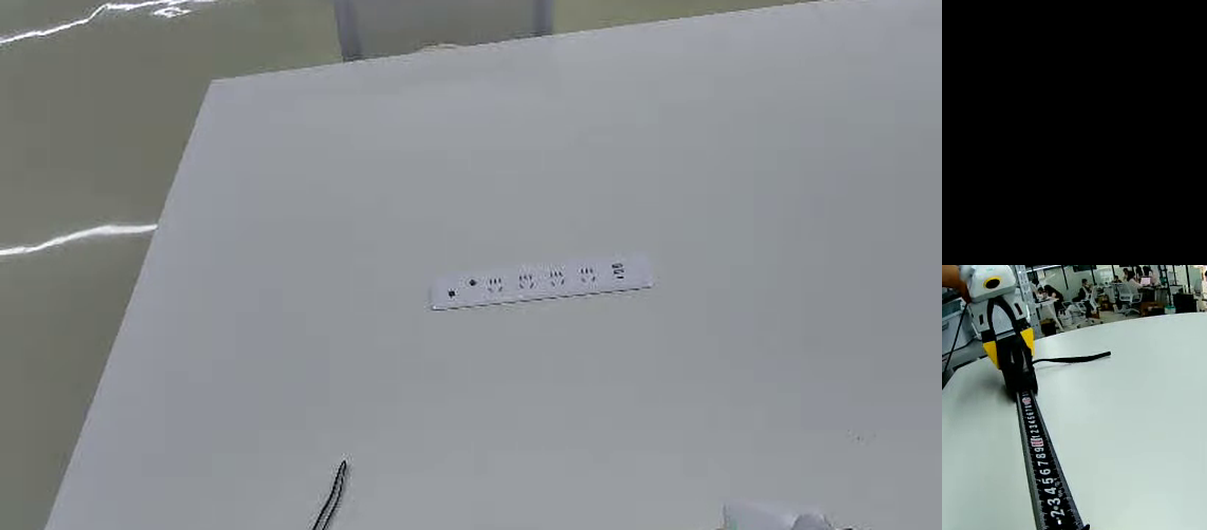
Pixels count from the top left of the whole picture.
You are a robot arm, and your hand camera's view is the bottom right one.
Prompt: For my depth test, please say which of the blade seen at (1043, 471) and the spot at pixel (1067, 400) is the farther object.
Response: spot at pixel (1067, 400)

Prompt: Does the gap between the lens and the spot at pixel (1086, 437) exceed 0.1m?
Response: yes

